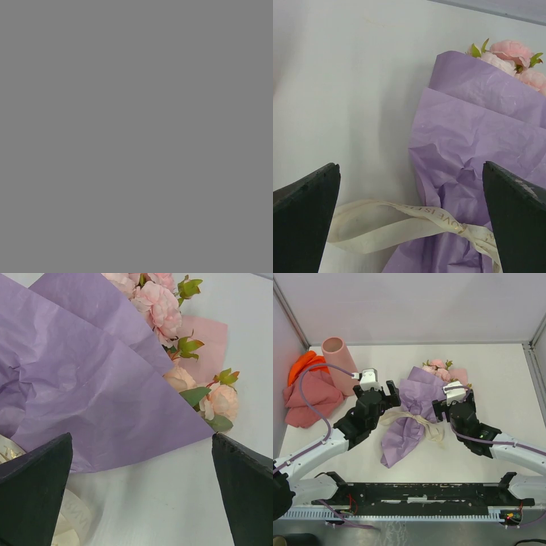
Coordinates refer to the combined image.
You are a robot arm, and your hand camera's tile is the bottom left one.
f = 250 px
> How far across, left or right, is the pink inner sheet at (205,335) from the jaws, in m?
right by 0.103 meters
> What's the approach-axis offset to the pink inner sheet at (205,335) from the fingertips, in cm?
26.7 centimeters
